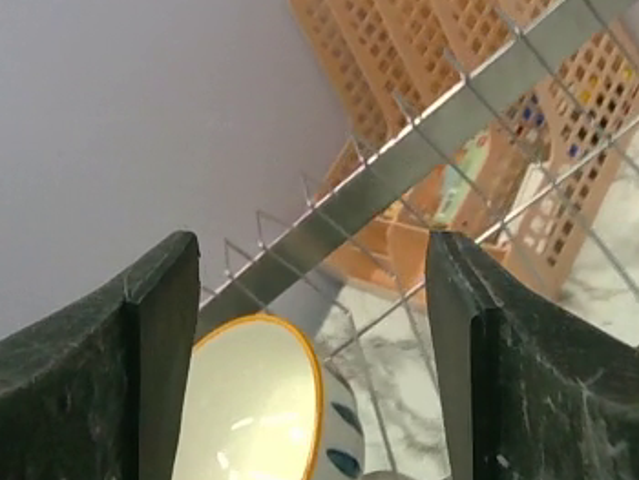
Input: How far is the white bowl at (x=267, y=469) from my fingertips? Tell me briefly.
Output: The white bowl at (x=267, y=469) is 14.8 centimeters away.
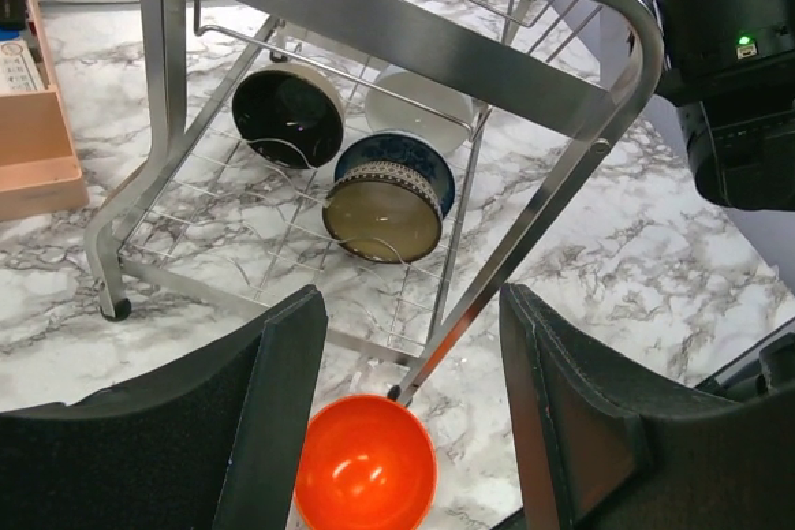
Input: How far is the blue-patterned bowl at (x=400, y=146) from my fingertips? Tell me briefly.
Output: The blue-patterned bowl at (x=400, y=146) is 35.5 centimeters away.
